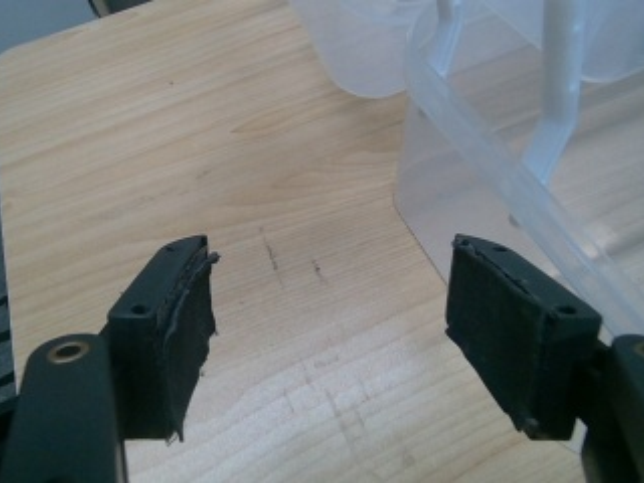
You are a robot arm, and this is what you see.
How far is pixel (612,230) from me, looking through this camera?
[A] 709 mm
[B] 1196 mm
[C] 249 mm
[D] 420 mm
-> [C] 249 mm
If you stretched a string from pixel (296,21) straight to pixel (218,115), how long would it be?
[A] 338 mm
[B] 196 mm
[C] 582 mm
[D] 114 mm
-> [D] 114 mm
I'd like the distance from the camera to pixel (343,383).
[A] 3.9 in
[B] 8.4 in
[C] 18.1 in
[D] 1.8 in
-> [B] 8.4 in
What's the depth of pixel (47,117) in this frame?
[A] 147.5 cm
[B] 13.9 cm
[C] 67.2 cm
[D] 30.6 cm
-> [D] 30.6 cm
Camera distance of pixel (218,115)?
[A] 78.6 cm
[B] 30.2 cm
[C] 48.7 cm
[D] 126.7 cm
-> [B] 30.2 cm
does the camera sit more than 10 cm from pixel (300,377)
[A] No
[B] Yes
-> [B] Yes
